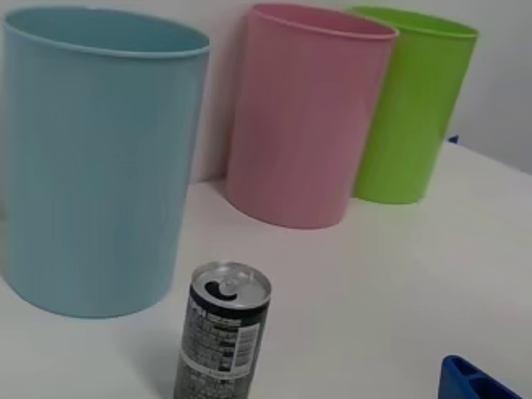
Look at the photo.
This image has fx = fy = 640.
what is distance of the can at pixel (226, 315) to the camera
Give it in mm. 391 mm
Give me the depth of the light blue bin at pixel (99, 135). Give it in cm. 45.4 cm
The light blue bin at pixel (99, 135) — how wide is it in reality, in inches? 5.7 in
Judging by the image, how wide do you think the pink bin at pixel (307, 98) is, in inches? 5.7 in
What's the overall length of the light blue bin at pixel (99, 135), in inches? 10.5 in
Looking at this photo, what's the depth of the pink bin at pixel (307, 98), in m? 0.661 m
